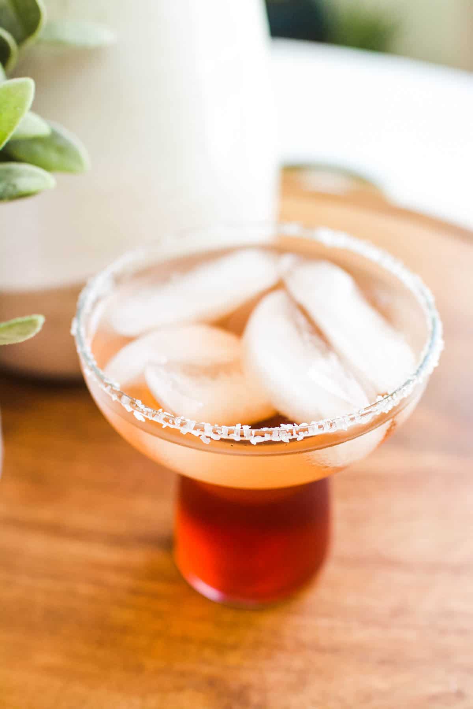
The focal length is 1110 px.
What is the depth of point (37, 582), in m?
0.363
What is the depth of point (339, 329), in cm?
34.7
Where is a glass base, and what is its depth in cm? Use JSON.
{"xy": [251, 540], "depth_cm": 36.2}
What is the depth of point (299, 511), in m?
0.361
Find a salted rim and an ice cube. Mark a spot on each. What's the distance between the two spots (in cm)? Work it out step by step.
Salted rim: at (281, 430), depth ≈ 29.8 cm
Ice cube: at (196, 292), depth ≈ 36.9 cm
Difference across the image ≈ 4.8 cm
Depth difference = 36.9 - 29.8 = 7.1 cm
Total distance = √(difference across the image² + depth difference²) = √(4.8² + 7.1²) = 8.6 cm
